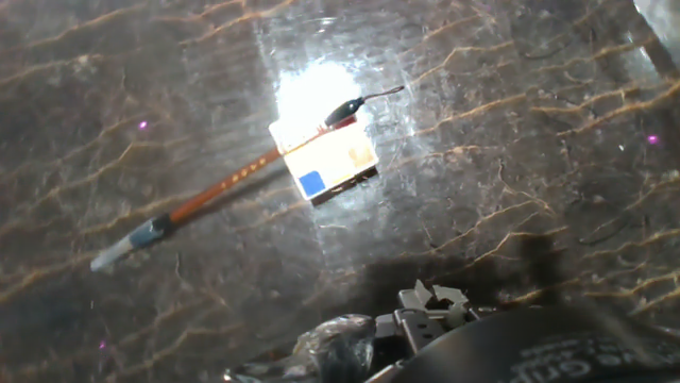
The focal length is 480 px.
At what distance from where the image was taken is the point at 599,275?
36.9 cm

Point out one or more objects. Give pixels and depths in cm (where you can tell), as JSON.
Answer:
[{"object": "cube", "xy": [323, 160], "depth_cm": 31.4}, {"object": "brush", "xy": [222, 190]}]

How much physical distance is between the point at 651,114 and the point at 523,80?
0.101 metres

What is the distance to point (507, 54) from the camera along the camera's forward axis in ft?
1.206

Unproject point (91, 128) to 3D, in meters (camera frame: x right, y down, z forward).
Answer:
(-0.195, -0.051, 0.370)

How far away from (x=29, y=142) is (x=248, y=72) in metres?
0.176

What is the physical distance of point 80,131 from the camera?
1.216ft

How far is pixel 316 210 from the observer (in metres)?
0.370

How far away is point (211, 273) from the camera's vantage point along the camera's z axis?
370mm

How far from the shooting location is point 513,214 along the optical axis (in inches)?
14.53

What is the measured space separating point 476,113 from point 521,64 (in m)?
0.050

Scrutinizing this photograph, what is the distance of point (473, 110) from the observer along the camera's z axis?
0.369 metres

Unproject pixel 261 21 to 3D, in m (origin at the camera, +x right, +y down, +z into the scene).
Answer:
(-0.065, -0.132, 0.368)

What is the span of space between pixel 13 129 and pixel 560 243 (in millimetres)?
429

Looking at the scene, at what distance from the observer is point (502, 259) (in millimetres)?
370
